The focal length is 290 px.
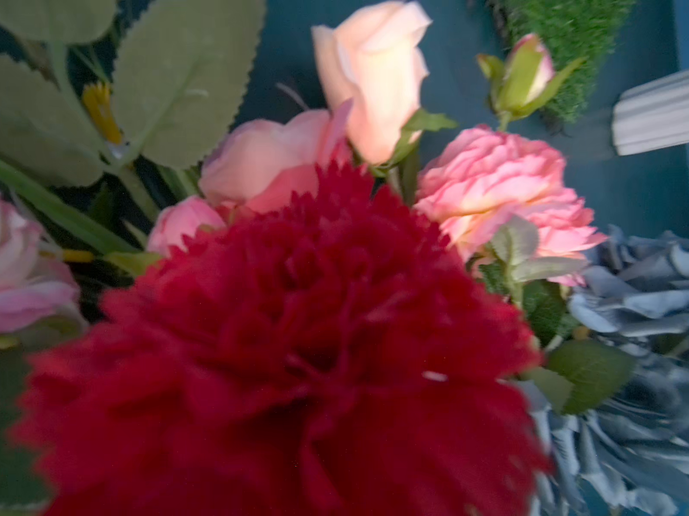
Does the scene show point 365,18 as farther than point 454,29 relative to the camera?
No

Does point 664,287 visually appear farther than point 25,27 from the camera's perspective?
Yes

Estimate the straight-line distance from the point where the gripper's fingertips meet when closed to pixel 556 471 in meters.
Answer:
0.112

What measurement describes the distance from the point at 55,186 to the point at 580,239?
0.218m

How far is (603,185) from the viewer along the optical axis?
299 mm

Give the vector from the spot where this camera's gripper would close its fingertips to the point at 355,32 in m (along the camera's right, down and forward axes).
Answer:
(0.007, -0.131, 0.016)

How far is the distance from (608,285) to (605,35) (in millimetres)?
204

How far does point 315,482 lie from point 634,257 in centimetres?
20.8

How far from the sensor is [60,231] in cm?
8.7

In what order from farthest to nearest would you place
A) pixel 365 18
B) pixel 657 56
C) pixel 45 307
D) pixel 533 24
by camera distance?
pixel 657 56 → pixel 533 24 → pixel 365 18 → pixel 45 307

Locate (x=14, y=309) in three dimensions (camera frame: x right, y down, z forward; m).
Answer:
(-0.071, 0.010, 0.059)

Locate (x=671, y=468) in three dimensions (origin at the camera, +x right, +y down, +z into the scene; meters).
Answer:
(0.159, 0.096, 0.140)

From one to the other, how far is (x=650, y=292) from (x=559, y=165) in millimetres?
97

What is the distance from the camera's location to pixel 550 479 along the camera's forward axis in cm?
12.9

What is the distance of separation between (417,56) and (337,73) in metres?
0.034

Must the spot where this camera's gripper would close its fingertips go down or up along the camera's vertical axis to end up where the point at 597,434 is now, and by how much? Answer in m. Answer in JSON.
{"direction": "down", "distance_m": 0.027}

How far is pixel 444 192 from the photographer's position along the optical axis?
0.407 ft

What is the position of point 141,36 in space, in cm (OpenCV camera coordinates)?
(-5.3, -5.4, 7.7)

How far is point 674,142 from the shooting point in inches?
10.73

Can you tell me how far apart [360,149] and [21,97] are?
10.2cm

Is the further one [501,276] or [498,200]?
[501,276]

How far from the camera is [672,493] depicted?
0.436 ft

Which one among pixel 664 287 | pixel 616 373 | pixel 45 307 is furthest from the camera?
pixel 664 287

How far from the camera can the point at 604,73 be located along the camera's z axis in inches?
11.06

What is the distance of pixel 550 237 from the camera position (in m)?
0.153

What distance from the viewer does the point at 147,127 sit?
8.5 centimetres

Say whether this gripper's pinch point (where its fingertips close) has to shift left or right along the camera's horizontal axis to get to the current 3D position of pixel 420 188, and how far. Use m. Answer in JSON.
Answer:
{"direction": "right", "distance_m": 0.038}
